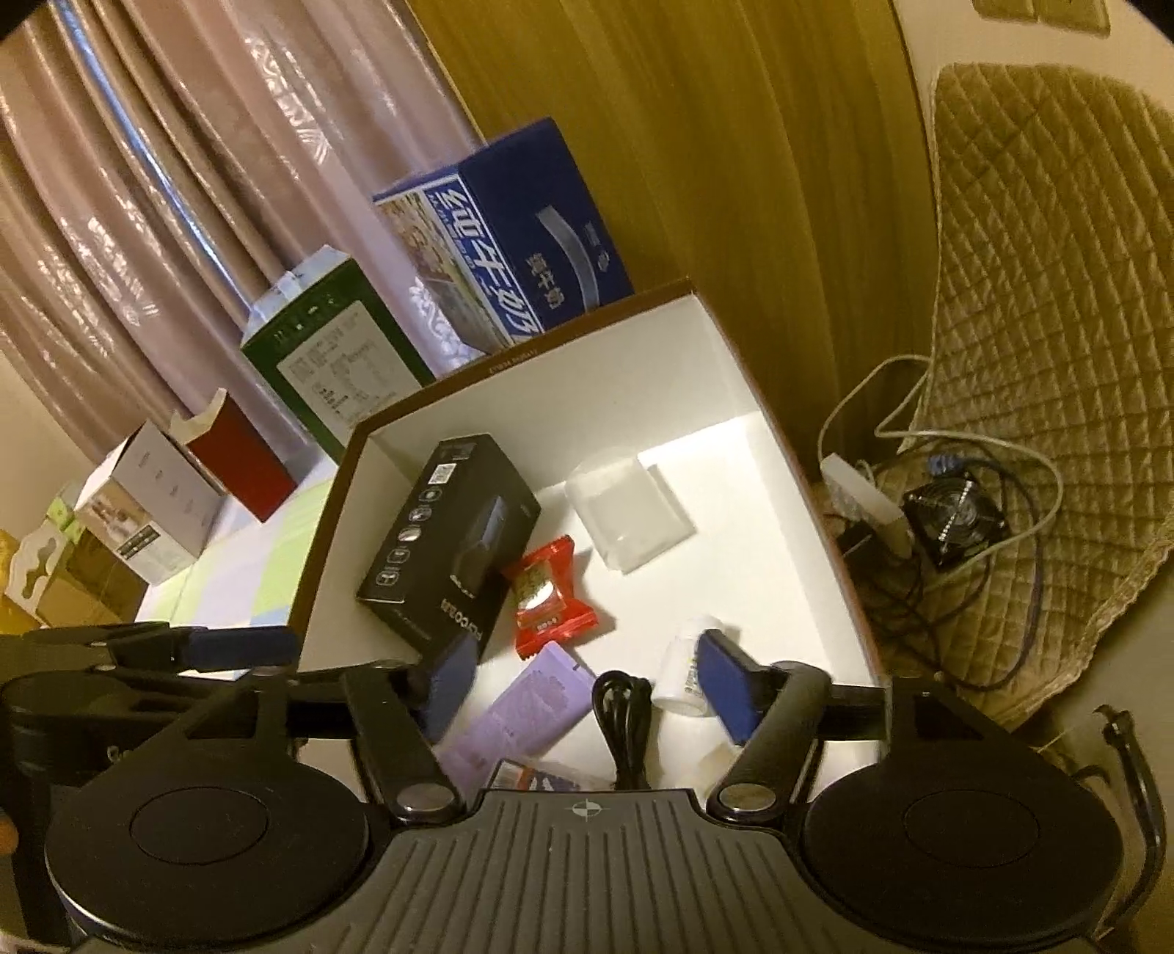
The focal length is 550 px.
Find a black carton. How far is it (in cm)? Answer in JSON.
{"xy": [467, 521], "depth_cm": 32.2}
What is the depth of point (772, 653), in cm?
25.8
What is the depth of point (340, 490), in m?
0.318
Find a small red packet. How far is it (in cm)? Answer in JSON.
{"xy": [548, 614], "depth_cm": 30.5}
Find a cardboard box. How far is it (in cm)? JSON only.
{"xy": [148, 505], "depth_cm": 55.9}
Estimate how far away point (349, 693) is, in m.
0.082
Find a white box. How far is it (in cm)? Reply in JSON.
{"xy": [646, 372], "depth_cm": 34.1}
